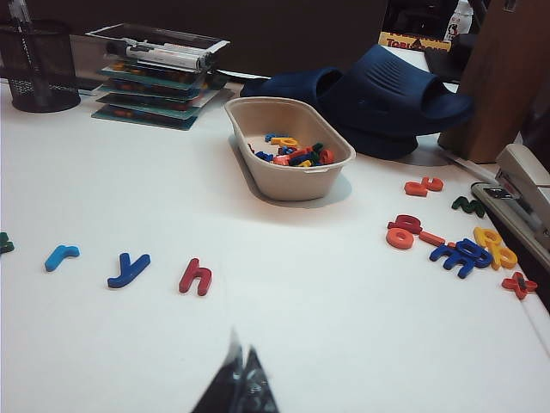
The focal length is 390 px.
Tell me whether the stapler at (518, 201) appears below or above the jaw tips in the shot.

The stapler at (518, 201) appears above the jaw tips in the shot.

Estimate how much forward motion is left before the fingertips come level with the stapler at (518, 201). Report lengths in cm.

29.4 centimeters along the approach axis.

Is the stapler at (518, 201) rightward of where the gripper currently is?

Yes

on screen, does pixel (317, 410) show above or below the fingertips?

In the picture, pixel (317, 410) is below the fingertips.

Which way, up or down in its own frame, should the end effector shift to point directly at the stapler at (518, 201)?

Shift down.

